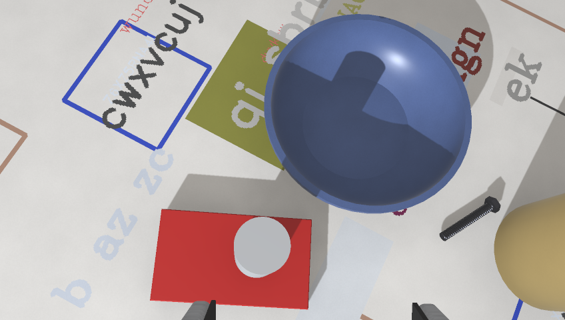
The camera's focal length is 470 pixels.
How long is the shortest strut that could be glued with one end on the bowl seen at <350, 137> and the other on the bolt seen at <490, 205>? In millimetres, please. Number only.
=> 31
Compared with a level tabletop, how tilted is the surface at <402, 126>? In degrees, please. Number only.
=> 0
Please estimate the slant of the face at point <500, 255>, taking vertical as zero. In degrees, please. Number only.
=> 0
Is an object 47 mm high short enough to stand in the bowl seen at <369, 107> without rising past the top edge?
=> No.
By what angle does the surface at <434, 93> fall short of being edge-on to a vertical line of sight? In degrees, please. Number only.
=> 37
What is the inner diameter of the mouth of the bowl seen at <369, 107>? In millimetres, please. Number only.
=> 116
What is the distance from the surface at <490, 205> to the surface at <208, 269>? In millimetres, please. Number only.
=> 178
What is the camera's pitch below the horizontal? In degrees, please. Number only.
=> 74
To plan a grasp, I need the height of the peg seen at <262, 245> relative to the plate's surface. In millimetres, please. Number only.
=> 63
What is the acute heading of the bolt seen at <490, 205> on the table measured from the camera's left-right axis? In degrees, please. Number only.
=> 31
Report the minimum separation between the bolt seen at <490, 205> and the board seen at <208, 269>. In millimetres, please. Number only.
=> 81
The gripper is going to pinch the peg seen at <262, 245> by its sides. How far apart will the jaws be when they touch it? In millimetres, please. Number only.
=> 25
